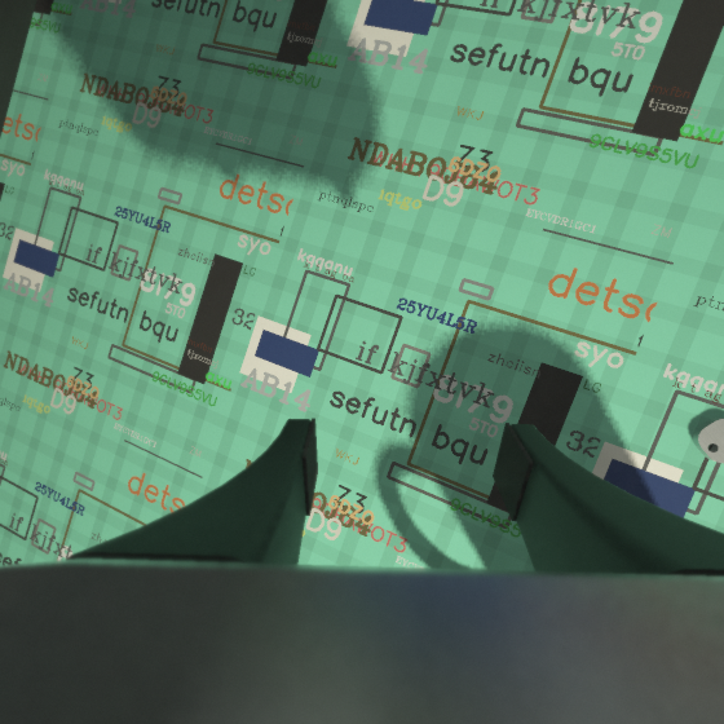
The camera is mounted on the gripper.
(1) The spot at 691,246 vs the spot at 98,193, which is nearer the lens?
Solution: Going with the spot at 691,246.
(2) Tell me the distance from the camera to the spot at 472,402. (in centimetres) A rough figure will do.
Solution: That's 18 cm.
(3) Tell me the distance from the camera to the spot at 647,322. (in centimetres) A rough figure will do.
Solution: It's 16 cm away.
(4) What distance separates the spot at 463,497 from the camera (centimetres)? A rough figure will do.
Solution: Approximately 18 cm.
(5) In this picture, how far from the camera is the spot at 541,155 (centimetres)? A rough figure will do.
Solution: About 17 cm.
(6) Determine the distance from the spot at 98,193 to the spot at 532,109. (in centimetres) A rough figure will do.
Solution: About 26 cm, straight-line.
